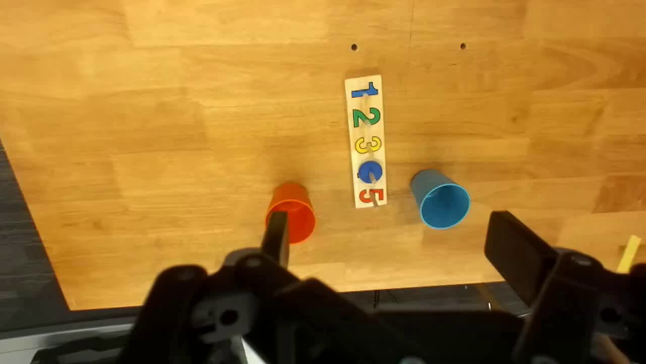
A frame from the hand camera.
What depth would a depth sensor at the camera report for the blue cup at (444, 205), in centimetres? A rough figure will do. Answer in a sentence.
In this image, the depth of the blue cup at (444, 205) is roughly 61 cm.
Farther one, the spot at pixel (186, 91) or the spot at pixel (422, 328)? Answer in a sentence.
Of the spot at pixel (186, 91) and the spot at pixel (422, 328), the more remote from the camera is the spot at pixel (186, 91).
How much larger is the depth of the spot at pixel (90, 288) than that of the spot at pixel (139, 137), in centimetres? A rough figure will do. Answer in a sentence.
The depth gap between the spot at pixel (139, 137) and the farther spot at pixel (90, 288) is 11 cm.
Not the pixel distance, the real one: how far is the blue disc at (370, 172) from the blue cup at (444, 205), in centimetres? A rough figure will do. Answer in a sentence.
The actual distance between the blue disc at (370, 172) and the blue cup at (444, 205) is close to 13 cm.
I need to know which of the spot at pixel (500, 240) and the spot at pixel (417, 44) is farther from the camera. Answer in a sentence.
Of the pair the spot at pixel (500, 240) and the spot at pixel (417, 44), the one farther out is the spot at pixel (417, 44).
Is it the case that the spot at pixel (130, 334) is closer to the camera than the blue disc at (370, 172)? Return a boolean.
True
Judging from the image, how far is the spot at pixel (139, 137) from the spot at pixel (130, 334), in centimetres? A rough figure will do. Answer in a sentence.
The vector from the spot at pixel (139, 137) to the spot at pixel (130, 334) has a length of 55 cm.
